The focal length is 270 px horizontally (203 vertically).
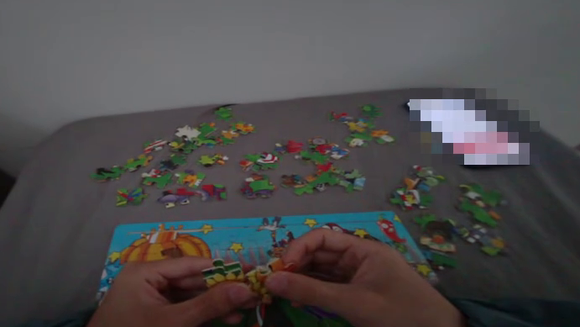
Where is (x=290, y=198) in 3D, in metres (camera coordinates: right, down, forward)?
(-0.003, 0.052, 0.324)

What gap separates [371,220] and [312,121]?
202 mm

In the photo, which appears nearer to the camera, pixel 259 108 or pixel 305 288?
pixel 305 288

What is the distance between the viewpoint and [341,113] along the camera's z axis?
0.444m

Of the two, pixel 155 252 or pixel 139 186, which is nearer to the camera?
pixel 155 252

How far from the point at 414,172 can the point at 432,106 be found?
15.3 centimetres

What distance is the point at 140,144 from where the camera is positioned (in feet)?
1.128

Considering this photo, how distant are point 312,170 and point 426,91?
0.308 meters

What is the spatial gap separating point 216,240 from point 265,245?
0.160 ft

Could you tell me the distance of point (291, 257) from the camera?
204 mm

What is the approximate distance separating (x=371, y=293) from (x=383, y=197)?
17.3cm

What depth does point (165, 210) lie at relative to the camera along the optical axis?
284mm

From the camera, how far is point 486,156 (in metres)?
0.407

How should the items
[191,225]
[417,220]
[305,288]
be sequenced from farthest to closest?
[417,220], [191,225], [305,288]

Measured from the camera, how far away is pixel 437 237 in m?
0.316

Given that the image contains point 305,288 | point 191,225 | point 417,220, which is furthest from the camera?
point 417,220

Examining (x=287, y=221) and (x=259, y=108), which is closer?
(x=287, y=221)

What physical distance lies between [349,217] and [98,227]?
0.271 metres

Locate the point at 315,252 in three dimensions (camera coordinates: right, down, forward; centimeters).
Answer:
(1.7, 9.0, 22.5)

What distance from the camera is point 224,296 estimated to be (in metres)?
0.176

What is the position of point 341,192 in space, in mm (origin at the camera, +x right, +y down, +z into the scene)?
(53, 44, 339)

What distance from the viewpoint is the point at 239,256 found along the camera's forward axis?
0.861 ft

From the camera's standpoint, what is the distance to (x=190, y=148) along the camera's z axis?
0.352 meters
